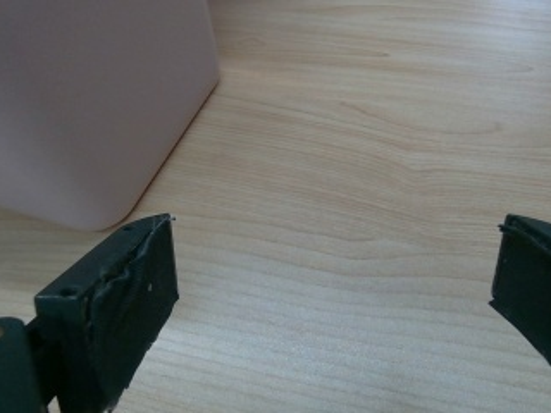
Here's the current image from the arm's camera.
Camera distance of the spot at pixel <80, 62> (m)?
0.146m
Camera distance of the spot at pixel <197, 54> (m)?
0.220m
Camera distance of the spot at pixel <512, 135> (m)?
0.210m
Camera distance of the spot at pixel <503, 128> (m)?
0.213m
